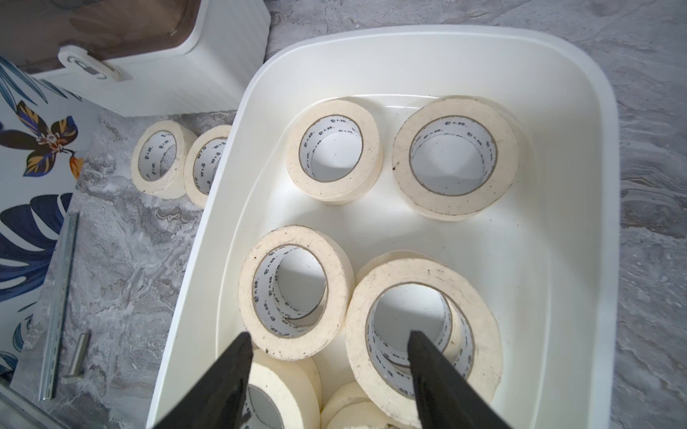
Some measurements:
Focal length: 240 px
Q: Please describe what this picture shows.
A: A white plastic bin holding several rolls of cream-coloured tape sits on a grey marbled surface, with two more rolls beside it, part of a white container with a brown lid nearby, and dark gripper fingers at the bottom edge.
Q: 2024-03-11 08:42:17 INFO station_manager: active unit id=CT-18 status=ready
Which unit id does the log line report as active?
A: The active unit id in the log line is CT-18.
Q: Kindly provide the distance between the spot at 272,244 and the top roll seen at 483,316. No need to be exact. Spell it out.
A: one hundred ninety-one millimetres
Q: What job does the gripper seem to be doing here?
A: Sorting or moving tape rolls
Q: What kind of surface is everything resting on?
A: Everything rests on a grey surface with a marble-like pattern.
